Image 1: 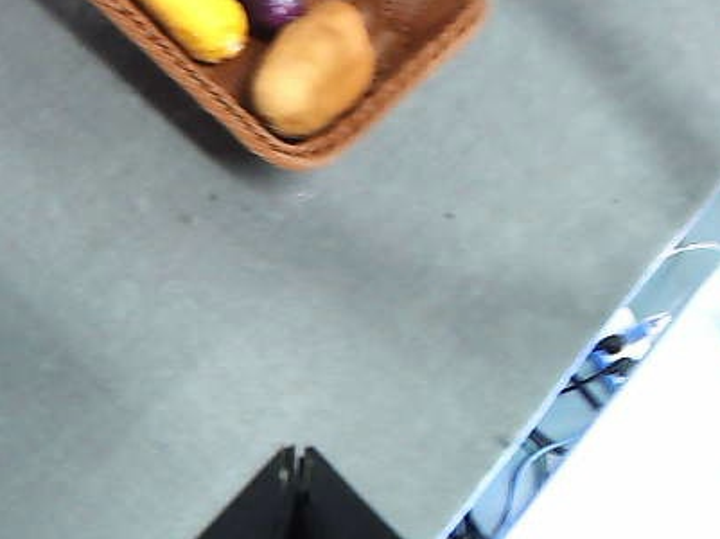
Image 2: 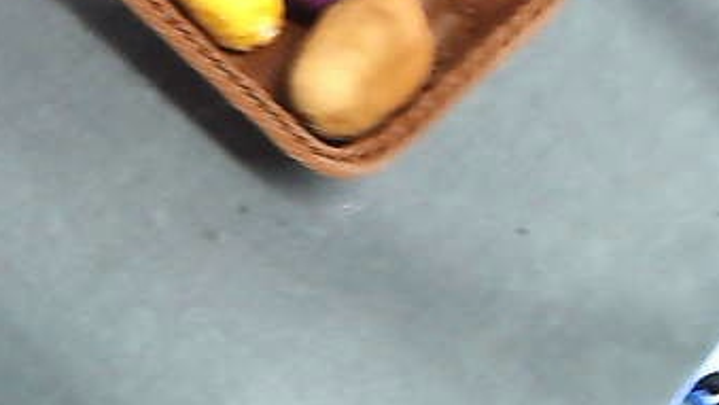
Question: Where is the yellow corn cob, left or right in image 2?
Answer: Left

